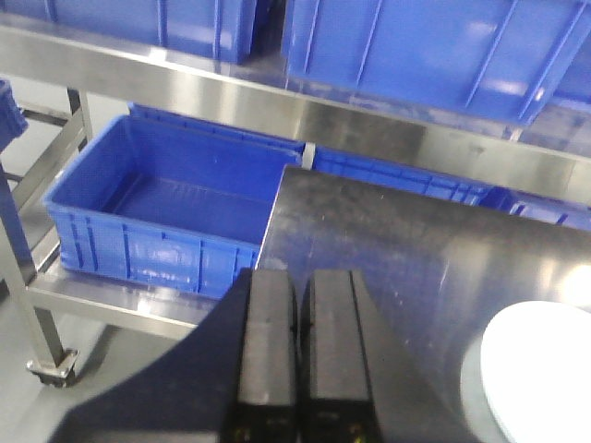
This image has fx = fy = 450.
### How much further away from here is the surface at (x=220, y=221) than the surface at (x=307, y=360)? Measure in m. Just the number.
0.964

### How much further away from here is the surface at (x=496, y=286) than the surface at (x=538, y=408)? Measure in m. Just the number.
0.093

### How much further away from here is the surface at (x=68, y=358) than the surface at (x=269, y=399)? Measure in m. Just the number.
1.032

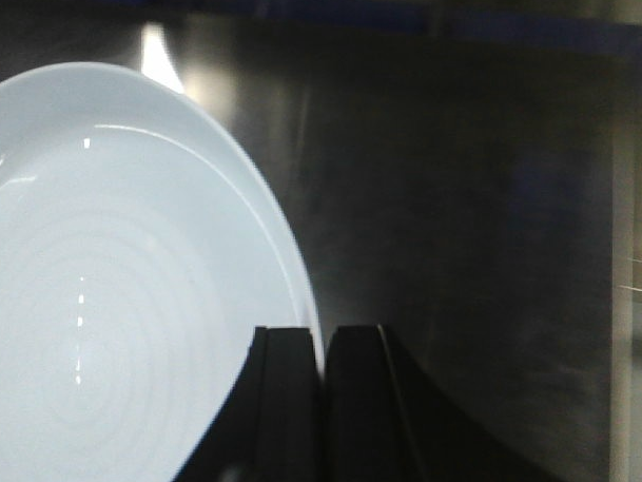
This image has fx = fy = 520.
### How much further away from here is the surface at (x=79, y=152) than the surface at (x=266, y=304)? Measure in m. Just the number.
0.024

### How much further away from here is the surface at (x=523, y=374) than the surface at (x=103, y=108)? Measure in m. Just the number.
0.097

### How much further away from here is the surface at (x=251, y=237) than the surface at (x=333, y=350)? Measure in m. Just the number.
0.046

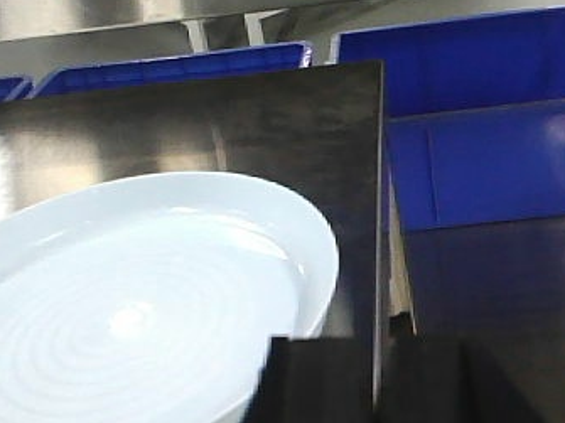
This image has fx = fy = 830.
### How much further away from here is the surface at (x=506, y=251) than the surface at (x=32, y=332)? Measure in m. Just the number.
0.701

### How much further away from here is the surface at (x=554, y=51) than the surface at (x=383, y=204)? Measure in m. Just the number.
0.878

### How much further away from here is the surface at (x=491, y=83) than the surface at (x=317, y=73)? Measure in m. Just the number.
0.764

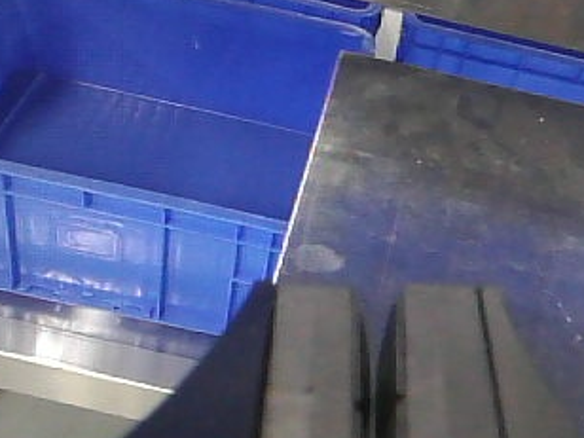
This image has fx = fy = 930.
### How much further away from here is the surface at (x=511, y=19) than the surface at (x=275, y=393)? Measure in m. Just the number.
0.406

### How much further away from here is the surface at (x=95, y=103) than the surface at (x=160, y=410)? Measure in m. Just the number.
1.010

